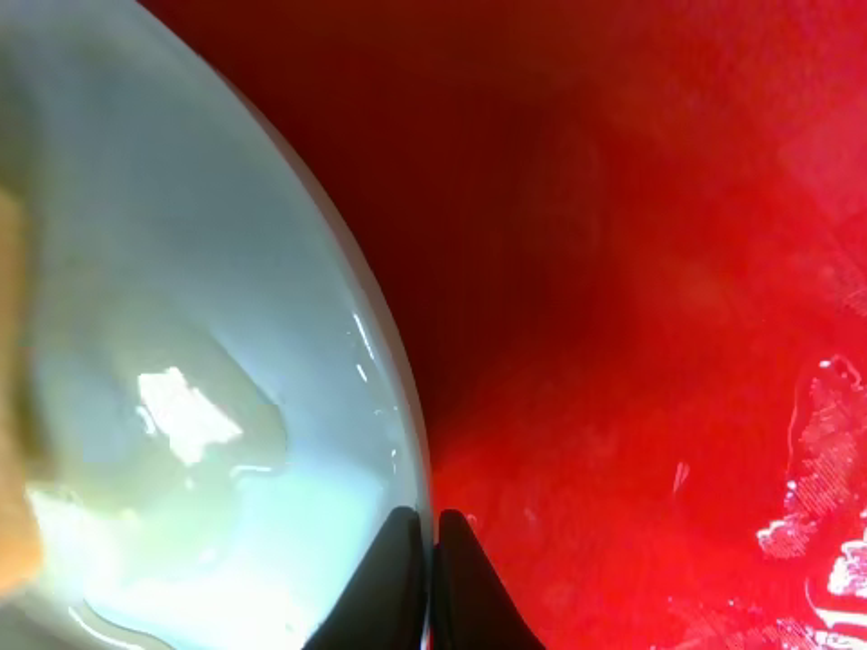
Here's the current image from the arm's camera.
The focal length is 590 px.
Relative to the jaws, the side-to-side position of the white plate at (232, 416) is 4 cm left.
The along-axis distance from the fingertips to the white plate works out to 3 cm.
